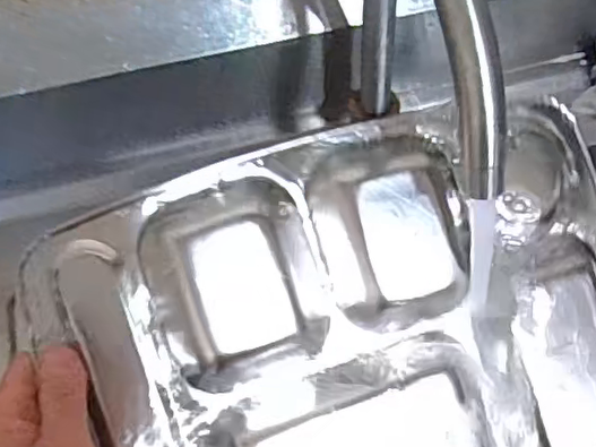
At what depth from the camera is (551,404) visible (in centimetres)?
39.2

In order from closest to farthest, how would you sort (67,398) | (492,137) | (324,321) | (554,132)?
(492,137), (67,398), (324,321), (554,132)

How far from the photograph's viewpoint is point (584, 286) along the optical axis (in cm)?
40.4

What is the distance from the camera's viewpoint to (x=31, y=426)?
336 mm

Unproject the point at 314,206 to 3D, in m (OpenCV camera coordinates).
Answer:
(0.010, -0.009, 0.394)

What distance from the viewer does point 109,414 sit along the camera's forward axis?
367 mm

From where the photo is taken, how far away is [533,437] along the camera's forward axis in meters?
0.391

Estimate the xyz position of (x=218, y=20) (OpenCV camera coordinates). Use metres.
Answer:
(-0.057, -0.151, 0.536)

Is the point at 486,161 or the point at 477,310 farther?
the point at 477,310

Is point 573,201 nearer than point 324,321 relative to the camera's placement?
No

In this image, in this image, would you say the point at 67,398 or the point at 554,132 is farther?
the point at 554,132

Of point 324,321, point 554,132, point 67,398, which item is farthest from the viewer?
point 554,132

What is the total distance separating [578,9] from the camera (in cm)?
62.2

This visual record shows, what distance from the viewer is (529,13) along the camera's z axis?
0.602 meters

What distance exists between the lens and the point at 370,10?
452 mm

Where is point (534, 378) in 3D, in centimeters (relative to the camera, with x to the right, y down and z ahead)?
(14.1, 9.2, 39.0)

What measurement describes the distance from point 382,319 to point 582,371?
0.417ft

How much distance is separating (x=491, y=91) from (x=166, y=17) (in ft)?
0.997

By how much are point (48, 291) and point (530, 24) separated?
1.540ft

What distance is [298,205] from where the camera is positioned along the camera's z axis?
393 mm

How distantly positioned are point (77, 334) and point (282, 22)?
28.9cm

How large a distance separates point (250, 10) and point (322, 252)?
233 millimetres

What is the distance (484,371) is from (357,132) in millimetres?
162
